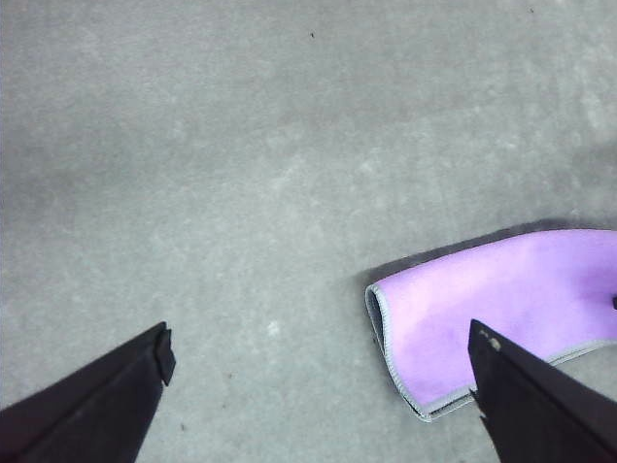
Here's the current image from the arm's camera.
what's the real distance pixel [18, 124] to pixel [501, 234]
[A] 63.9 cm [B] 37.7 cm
B
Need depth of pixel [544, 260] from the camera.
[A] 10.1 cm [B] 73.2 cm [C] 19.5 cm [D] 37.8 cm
D
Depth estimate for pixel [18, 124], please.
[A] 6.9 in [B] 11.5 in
B
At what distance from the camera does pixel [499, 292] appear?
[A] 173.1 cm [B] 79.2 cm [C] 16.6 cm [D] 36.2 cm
D
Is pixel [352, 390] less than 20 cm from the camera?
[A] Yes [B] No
B
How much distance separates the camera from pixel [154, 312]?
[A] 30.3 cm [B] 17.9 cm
A
